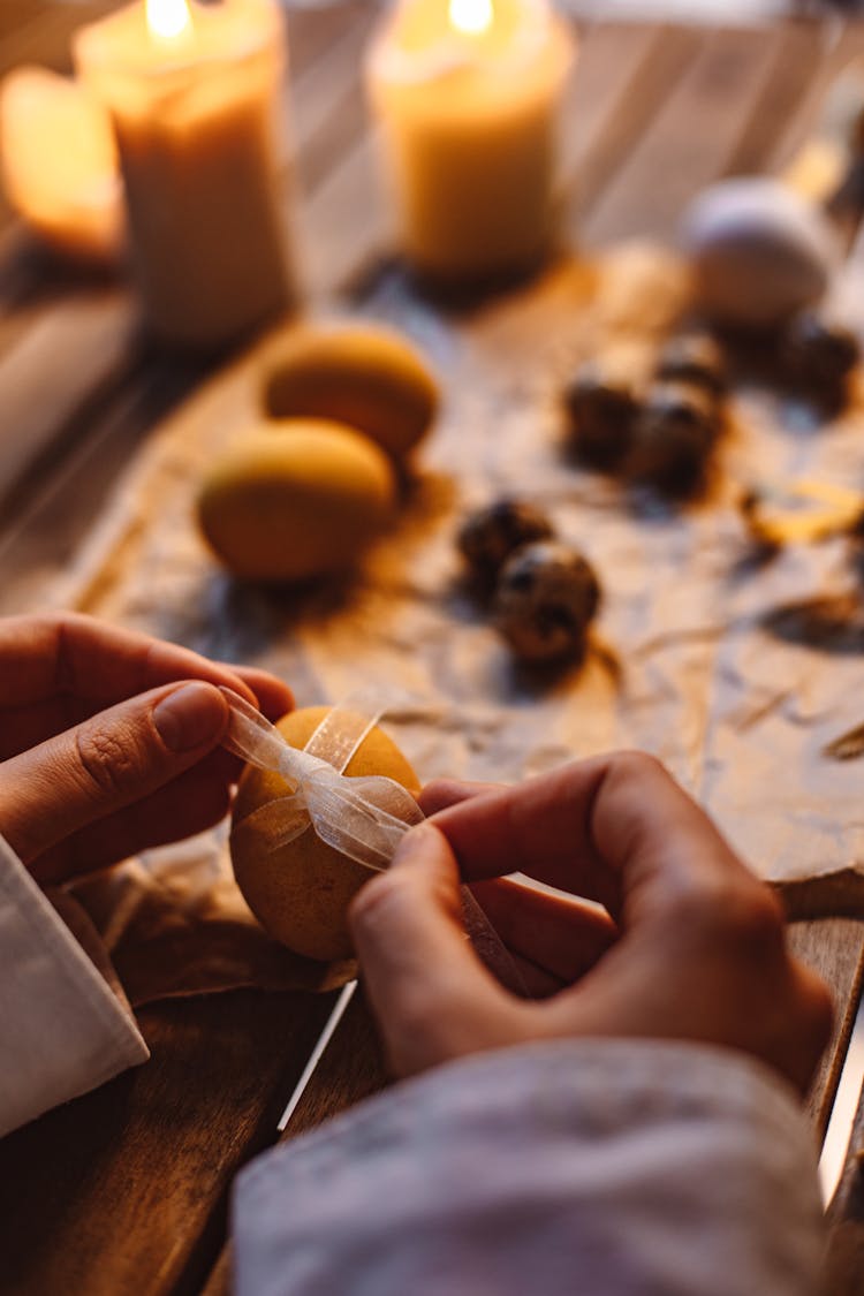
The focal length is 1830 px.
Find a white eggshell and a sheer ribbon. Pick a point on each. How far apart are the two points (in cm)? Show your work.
White eggshell: at (757, 251), depth ~ 61.2 cm
Sheer ribbon: at (346, 802), depth ~ 40.3 cm
Difference across the image ~ 20.9 cm
Depth difference = 61.2 - 40.3 = 20.9 cm
Straight-line distance = sqrt(difference across the image**2 + depth difference**2) = sqrt(20.9**2 + 20.9**2) = 29.6 cm
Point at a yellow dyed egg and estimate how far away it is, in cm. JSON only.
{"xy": [305, 862], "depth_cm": 40.9}
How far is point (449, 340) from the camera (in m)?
0.651
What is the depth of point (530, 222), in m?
0.679
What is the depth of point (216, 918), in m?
0.444
